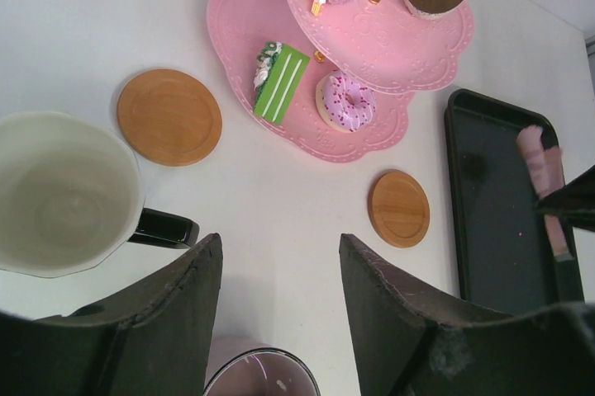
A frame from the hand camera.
Query: Find the distance between the green cake slice seen at (276, 94) and the camera.
Result: Roughly 33.3 cm
Query: Sideways move to line up with the green cake slice seen at (276, 94), please.
Result: Left 0.5 cm
